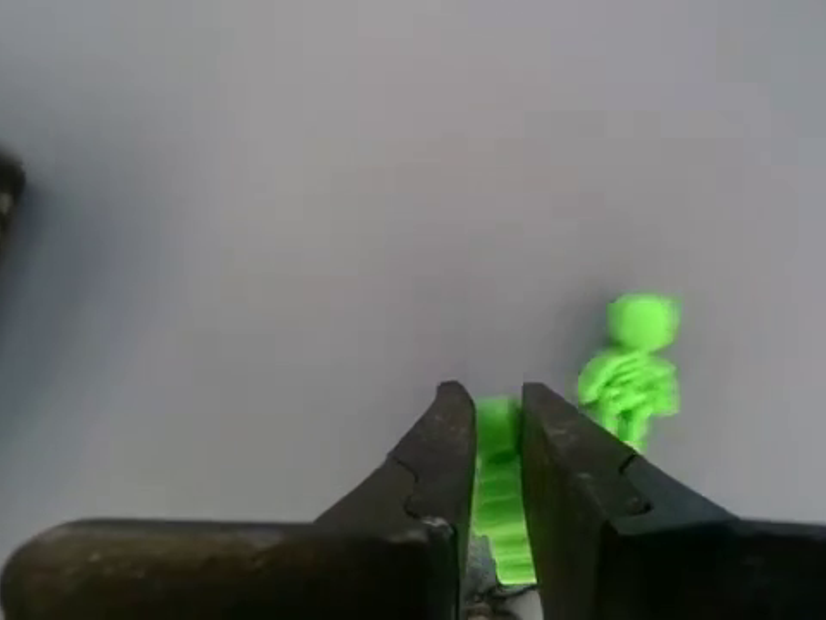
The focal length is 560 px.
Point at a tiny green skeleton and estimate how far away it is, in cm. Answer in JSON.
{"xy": [628, 393], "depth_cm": 11.2}
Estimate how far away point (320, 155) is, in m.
0.123
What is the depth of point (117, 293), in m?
0.126
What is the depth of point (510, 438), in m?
0.090
